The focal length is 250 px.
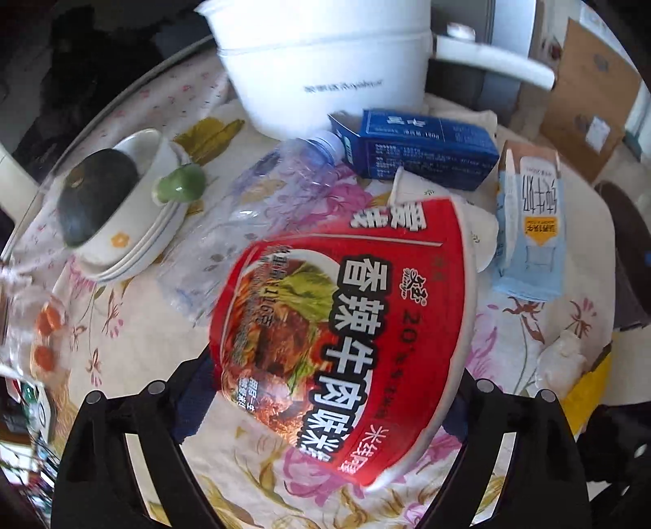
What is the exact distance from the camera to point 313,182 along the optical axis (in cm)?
20.1

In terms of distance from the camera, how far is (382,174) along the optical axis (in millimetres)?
200

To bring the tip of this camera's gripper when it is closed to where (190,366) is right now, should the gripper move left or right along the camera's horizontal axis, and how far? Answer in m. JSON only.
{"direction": "left", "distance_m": 0.049}

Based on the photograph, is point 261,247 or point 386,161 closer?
point 261,247

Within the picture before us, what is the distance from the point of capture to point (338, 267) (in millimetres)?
75

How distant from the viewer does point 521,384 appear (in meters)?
0.12

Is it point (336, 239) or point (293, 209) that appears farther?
point (293, 209)

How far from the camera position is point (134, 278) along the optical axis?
0.696 ft

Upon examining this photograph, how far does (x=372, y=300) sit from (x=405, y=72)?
213mm

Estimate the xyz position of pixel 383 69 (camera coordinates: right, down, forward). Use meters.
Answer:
(0.051, -0.163, 0.151)

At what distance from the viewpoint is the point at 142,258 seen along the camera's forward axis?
185 millimetres

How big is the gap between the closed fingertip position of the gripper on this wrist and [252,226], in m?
0.10

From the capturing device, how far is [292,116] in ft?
0.65

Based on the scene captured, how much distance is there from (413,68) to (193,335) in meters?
0.30

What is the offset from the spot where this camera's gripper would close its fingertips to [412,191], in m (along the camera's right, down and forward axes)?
(0.060, -0.085, 0.019)

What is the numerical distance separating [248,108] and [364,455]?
0.29 metres

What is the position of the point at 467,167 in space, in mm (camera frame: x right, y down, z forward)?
(115, -79, 159)

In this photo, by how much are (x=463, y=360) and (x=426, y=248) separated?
1.42 inches

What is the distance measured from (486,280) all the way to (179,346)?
0.25 metres

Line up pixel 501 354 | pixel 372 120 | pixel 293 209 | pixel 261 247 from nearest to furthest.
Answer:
pixel 261 247, pixel 501 354, pixel 372 120, pixel 293 209

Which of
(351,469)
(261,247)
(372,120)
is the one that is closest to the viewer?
(351,469)

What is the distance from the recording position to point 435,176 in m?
0.18

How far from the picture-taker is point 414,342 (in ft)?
0.21

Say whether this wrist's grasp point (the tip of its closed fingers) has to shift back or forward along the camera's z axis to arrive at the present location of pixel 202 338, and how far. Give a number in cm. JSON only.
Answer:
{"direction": "forward", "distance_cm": 4.6}

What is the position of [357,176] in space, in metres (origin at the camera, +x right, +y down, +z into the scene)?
(0.033, -0.084, 0.215)

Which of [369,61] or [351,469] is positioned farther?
[369,61]

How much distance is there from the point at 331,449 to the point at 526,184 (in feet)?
0.68
